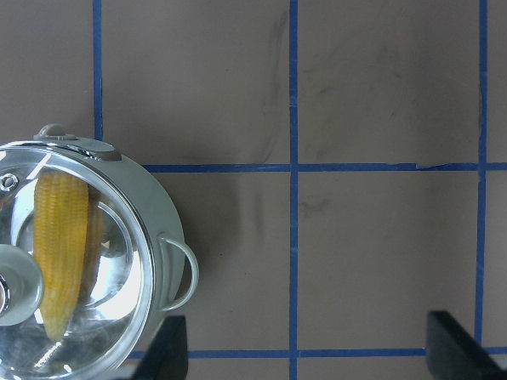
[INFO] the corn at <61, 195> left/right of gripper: left
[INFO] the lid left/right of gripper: left
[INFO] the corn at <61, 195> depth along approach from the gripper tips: 24.2 centimeters
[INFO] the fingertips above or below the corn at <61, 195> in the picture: below
